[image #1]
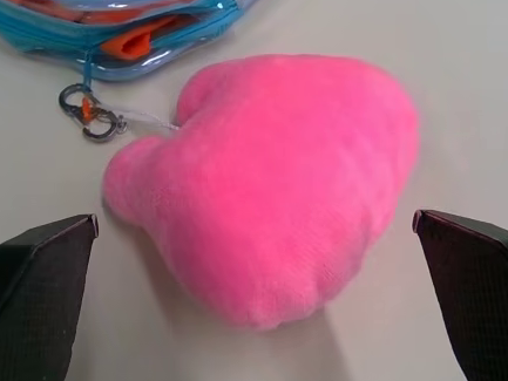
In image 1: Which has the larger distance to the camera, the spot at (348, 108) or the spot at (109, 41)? The spot at (109, 41), by depth.
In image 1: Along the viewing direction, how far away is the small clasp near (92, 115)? 17.8cm.
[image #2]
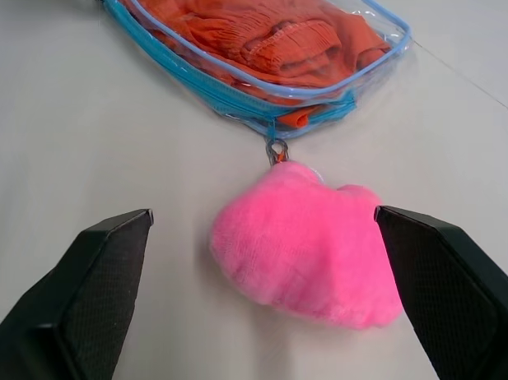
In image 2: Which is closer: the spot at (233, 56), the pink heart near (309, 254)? Pretty sure it's the pink heart near (309, 254).
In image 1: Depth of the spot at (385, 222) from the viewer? That's 13.2cm.
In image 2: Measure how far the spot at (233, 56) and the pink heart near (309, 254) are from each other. approx 15.6cm
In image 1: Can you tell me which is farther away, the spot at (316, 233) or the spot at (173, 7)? It's the spot at (173, 7).
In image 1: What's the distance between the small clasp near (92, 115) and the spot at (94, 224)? I get 8.9cm.
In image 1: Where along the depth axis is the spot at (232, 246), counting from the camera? Close to 10.5cm.
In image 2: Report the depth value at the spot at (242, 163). Maybe 21.8cm.
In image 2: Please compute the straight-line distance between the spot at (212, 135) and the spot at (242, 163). approx 3.1cm
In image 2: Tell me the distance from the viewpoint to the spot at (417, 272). 7.9cm, roughly.
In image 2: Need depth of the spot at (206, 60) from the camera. Around 21.5cm.
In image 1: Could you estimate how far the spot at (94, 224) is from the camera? Maybe 10.1cm.
